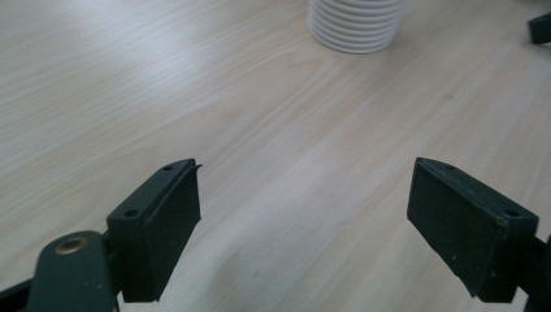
How far off is point (x=455, y=87) from point (x=164, y=232)? Answer in millimetres. 217 mm
Is point (x=194, y=126) further away from the camera than point (x=159, y=51)? Yes or no? no
distance camera point (x=164, y=232)
Answer in millimetres. 74 mm
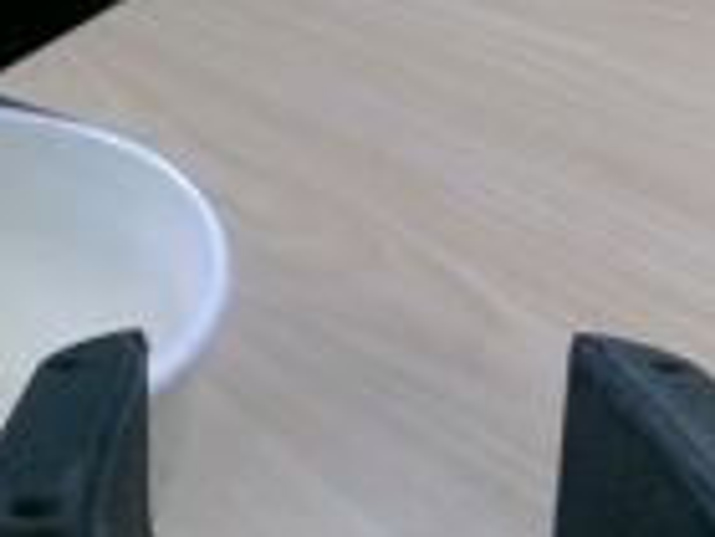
How far off is point (x=569, y=130) from point (x=477, y=447)? Answer in millimetres. 132 mm
Is point (x=477, y=447) further away from the camera than point (x=431, y=43)? Yes or no? no
distance camera point (x=94, y=212)
Answer in millimetres. 176 mm
